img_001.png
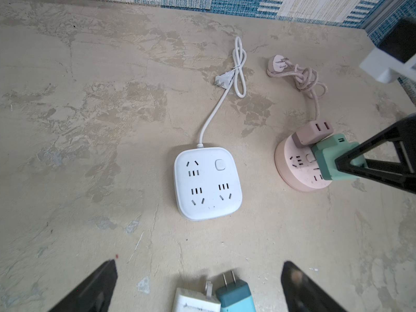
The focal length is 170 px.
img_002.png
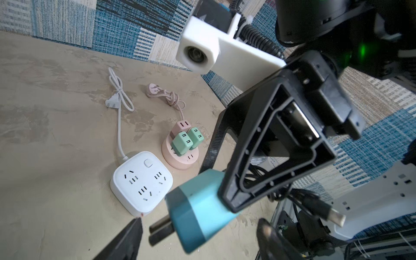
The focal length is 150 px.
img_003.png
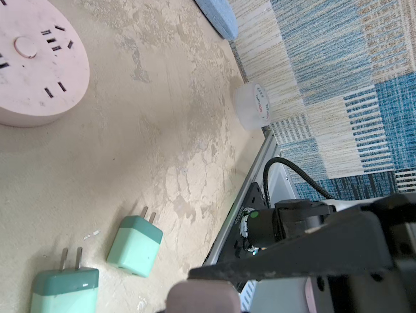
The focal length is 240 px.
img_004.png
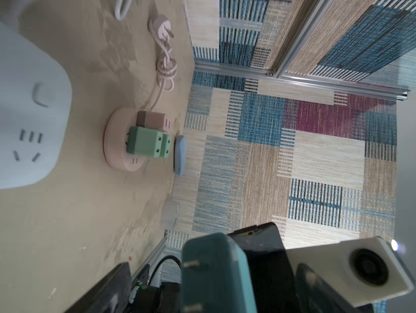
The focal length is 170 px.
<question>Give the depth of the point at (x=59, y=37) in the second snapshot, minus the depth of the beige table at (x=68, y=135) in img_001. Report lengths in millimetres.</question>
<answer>155 mm</answer>
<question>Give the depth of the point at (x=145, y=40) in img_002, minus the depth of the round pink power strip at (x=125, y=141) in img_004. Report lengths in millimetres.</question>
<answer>308 mm</answer>
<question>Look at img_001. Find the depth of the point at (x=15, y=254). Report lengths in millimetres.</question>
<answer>203 mm</answer>
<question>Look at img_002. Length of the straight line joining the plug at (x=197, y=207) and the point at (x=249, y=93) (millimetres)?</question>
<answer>91 mm</answer>
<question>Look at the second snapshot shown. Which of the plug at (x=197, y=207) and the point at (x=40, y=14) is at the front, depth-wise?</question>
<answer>The plug at (x=197, y=207)</answer>
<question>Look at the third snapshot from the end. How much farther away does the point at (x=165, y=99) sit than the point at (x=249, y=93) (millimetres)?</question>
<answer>402 mm</answer>
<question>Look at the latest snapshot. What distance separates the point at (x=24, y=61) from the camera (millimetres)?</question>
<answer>123 mm</answer>
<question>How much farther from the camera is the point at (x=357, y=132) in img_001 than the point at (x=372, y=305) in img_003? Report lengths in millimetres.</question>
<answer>316 mm</answer>
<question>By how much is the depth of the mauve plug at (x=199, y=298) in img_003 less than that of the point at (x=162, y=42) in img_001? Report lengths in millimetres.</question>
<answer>292 mm</answer>
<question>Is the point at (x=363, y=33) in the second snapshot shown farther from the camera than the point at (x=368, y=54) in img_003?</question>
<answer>No</answer>
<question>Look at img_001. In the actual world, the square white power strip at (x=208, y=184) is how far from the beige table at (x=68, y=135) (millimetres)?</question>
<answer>230 mm</answer>
